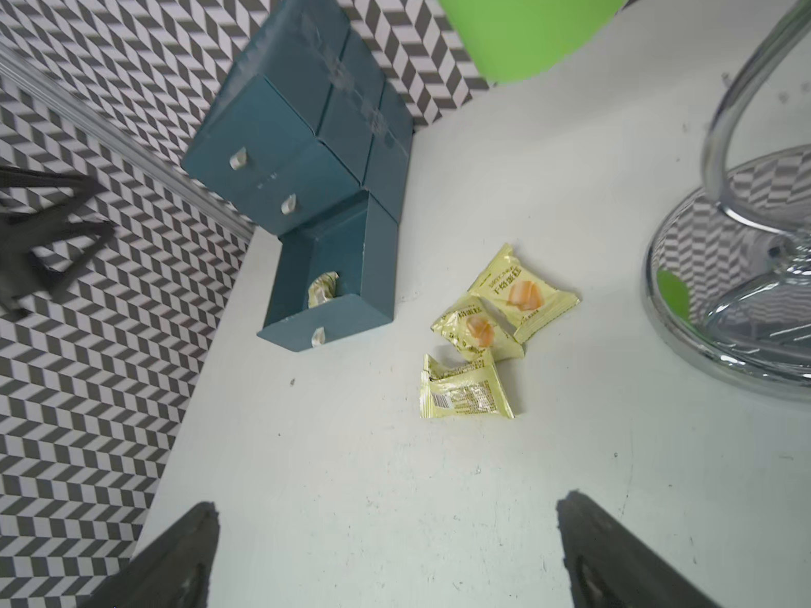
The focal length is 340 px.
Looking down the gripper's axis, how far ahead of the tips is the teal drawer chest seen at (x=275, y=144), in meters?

around 0.368 m

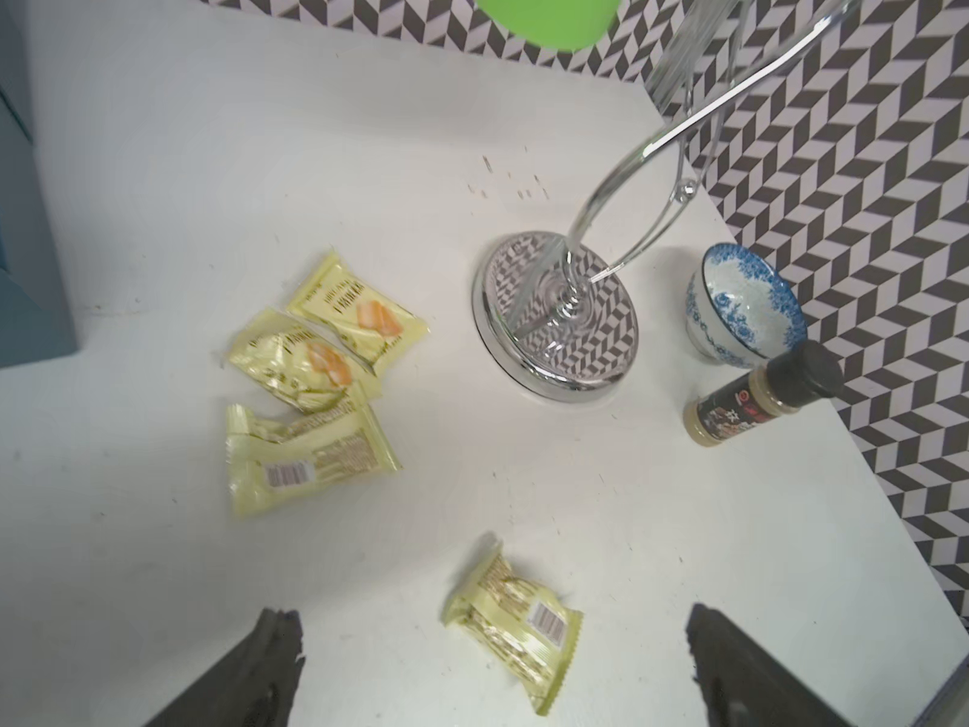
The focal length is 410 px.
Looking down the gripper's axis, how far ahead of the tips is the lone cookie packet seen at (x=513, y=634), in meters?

around 0.082 m

